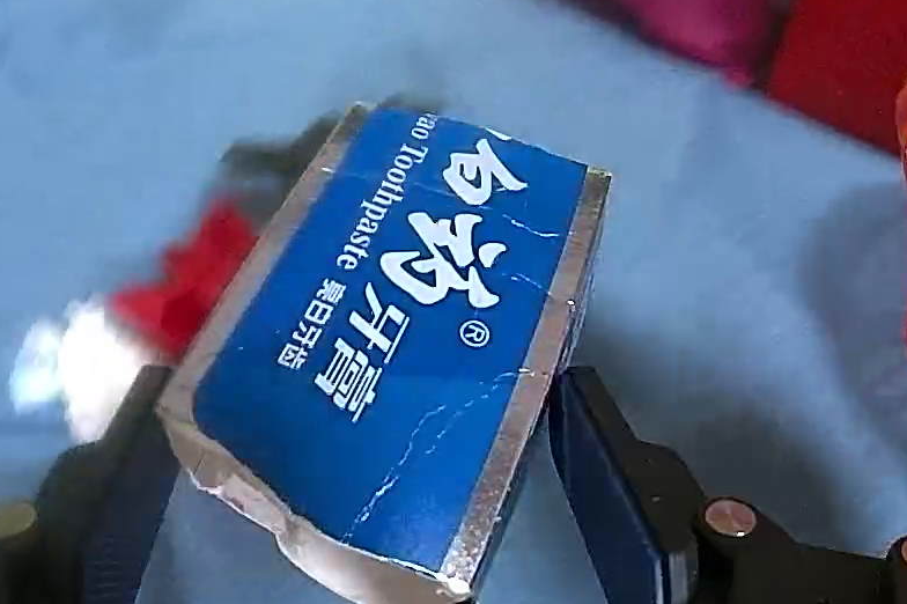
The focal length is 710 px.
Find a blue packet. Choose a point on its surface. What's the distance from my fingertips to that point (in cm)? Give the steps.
Where the fingertips would meet: pixel (361, 384), depth ≈ 13.1 cm
Blue packet: pixel (360, 392), depth ≈ 10.6 cm
Ahead = object depth - fingertip depth = 10.6 - 13.1 = -2.5 cm
Right of the fingertips ≈ 0.0 cm
Down from the fingertips ≈ -0.5 cm
Distance = √(ahead² + right² + down²) = √((-2.5)² + 0.0² + (-0.5)²) = 2.5 cm
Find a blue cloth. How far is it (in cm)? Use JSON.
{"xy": [19, 131], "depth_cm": 49.5}
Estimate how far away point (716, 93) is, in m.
0.471
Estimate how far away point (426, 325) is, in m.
0.114
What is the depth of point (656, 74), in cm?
49.3
